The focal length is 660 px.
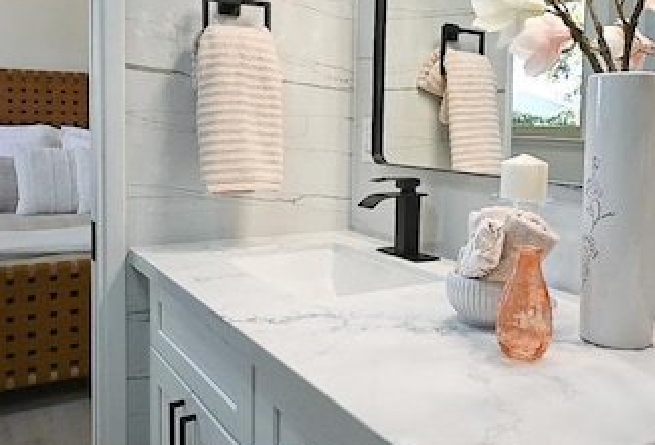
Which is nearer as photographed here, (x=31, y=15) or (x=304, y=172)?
(x=304, y=172)

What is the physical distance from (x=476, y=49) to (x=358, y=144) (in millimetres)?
484

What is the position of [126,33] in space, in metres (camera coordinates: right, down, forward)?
(-0.46, -0.44, 1.56)

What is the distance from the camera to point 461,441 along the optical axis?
62 cm

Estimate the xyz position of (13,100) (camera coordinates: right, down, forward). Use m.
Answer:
(-2.07, -0.83, 4.57)

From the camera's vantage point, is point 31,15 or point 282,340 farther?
point 31,15

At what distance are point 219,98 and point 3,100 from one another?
3571 millimetres

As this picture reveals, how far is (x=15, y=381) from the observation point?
2.93 metres

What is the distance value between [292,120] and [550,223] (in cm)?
81

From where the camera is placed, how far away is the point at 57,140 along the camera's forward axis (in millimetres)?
4427

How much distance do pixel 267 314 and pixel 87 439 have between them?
6.67 feet

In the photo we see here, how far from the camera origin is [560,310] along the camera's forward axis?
1.05 m

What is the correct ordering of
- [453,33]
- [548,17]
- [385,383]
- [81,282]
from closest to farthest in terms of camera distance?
1. [385,383]
2. [548,17]
3. [453,33]
4. [81,282]

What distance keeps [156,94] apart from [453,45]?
726 mm

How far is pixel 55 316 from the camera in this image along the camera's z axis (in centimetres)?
295

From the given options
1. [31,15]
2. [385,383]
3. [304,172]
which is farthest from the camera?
[31,15]

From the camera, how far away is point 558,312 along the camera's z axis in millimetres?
1037

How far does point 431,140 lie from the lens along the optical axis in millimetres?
1587

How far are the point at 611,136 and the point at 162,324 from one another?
1.03 metres

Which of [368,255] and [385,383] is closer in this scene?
[385,383]

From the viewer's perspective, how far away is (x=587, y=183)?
878 millimetres

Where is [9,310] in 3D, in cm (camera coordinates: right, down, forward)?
(-128, 34, 287)

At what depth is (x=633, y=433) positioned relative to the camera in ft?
2.05
